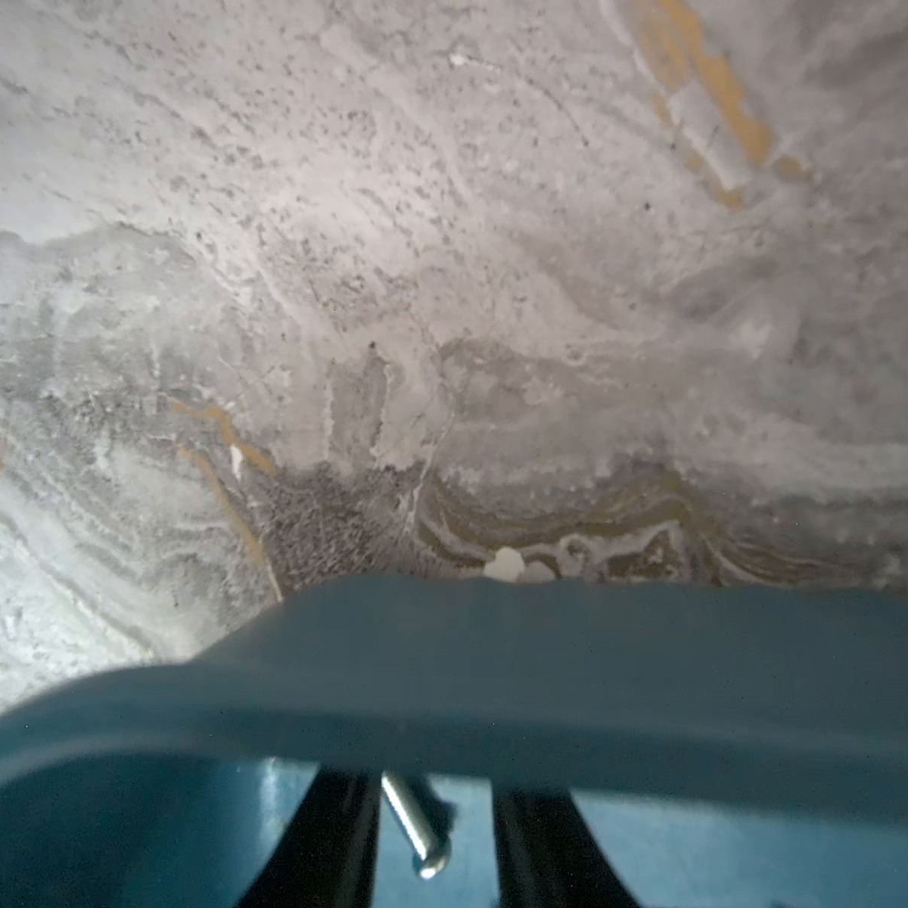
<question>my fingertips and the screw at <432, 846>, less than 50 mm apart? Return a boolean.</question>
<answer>true</answer>
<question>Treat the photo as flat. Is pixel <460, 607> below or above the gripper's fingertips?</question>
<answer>above</answer>
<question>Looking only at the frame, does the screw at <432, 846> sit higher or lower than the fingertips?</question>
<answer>lower</answer>
